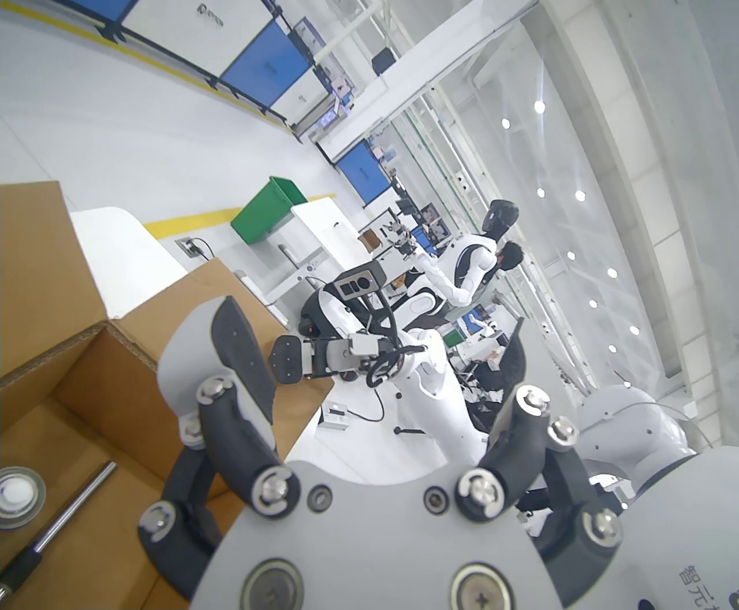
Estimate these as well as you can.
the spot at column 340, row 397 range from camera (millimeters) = 1889
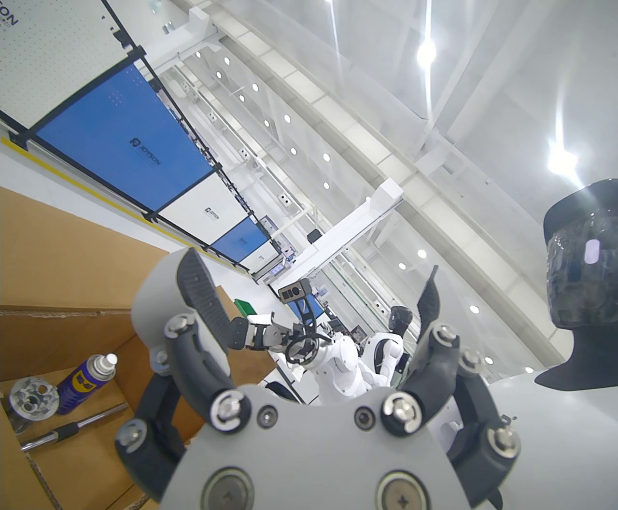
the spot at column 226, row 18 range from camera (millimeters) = 5986
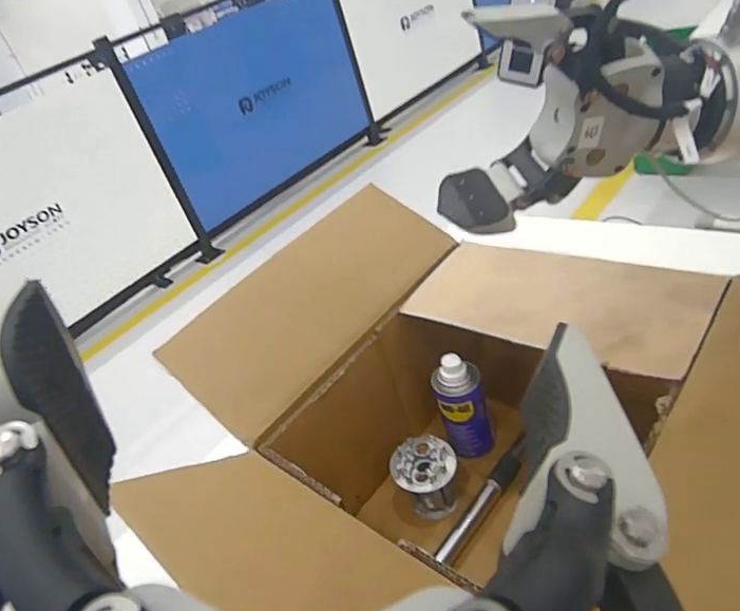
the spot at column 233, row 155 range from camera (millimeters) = 2591
